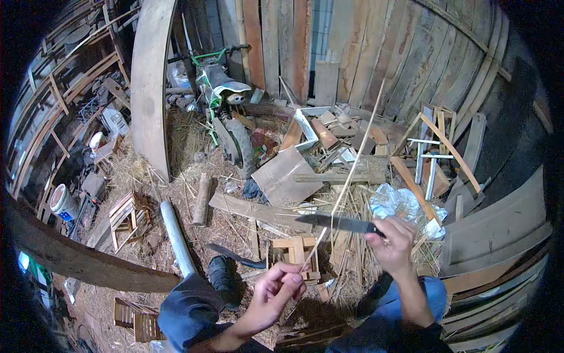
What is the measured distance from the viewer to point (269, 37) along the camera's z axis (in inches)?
39.08

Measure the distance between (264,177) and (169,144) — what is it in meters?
0.778

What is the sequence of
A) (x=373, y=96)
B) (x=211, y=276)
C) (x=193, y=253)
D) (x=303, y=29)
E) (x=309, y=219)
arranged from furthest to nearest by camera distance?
(x=373, y=96)
(x=303, y=29)
(x=193, y=253)
(x=211, y=276)
(x=309, y=219)

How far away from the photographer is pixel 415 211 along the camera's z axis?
0.892 metres

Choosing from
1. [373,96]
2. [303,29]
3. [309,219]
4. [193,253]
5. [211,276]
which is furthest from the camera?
[373,96]

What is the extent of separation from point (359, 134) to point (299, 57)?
721mm

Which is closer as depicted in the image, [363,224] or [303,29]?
[363,224]

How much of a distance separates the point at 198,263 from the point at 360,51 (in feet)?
5.339

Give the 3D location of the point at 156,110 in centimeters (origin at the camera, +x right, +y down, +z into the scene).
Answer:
(-79.7, -43.1, 87.4)

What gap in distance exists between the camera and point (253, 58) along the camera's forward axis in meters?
1.165

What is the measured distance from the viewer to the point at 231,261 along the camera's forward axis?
2.587 ft

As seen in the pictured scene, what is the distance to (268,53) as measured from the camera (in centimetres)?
111.6

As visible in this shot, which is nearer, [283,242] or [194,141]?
[283,242]

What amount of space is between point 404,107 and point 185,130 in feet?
5.709

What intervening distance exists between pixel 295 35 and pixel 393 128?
1.058 metres

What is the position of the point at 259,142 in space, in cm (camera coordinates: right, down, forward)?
(-15.6, -24.2, 118.7)

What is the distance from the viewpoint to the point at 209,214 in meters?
0.962

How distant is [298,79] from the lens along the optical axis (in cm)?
123.0

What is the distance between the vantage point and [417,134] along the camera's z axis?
1.214m

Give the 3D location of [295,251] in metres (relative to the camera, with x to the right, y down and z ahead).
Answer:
(0.048, 0.285, 0.670)

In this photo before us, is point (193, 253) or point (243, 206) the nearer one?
point (193, 253)

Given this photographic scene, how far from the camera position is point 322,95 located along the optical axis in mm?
1289

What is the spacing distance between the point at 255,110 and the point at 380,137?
995 mm
